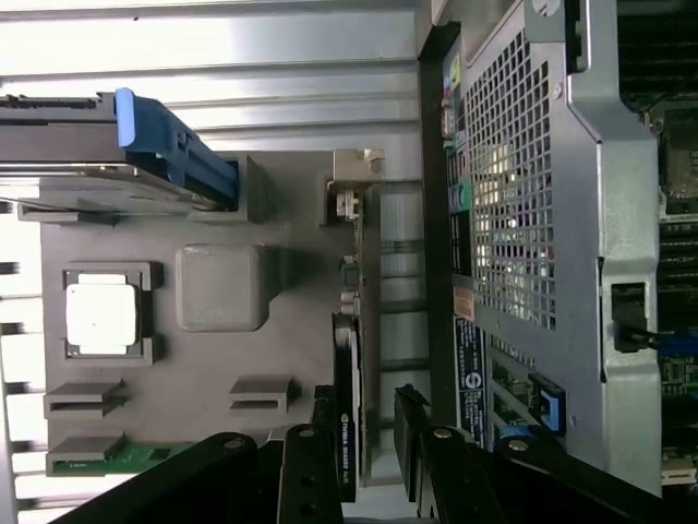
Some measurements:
Would the surface at (285, 162) be farther from the viewpoint than the surface at (553, 409)? Return a boolean.
true
How far off is the case wall at (524, 218) from the surface at (254, 321)? Write 'n/a' for anything that's not in the picture.
10.9cm
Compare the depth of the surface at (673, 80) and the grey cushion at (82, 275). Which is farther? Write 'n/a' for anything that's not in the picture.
n/a
